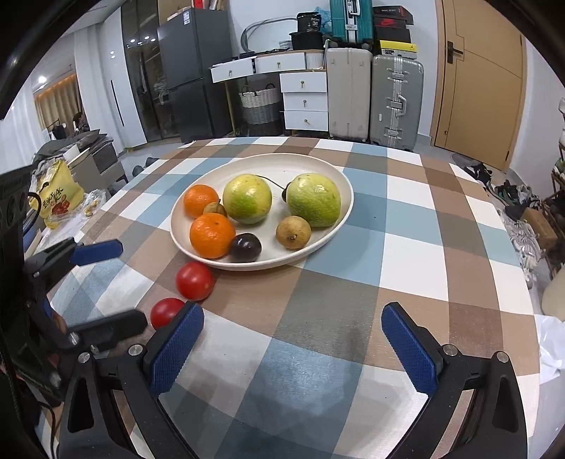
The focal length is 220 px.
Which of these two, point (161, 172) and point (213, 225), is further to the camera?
point (161, 172)

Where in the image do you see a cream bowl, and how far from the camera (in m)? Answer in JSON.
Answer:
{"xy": [338, 176], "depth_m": 0.237}

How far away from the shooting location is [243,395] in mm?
113

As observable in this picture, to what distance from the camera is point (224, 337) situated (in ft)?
0.47

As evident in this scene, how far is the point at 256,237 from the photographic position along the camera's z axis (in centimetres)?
17.7

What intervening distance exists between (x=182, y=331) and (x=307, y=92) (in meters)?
1.65

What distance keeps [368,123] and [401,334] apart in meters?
1.57

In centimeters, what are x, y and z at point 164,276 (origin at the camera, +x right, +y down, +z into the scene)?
(-12.7, 3.2, 18.6)

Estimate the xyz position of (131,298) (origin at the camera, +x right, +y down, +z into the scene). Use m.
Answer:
(-0.163, 0.054, 0.169)

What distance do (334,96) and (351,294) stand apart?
1.53 m

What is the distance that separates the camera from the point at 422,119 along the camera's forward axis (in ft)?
4.73

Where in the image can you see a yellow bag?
(57, 197)

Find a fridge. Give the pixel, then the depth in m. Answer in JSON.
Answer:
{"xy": [190, 73], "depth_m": 1.340}

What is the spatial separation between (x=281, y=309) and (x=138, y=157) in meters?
2.99

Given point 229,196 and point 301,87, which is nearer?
point 229,196

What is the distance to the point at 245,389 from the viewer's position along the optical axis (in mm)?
117

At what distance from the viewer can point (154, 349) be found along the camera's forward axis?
0.07m

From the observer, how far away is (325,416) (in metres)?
0.10

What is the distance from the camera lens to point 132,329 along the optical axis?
0.10m

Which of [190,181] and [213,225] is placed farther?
[190,181]
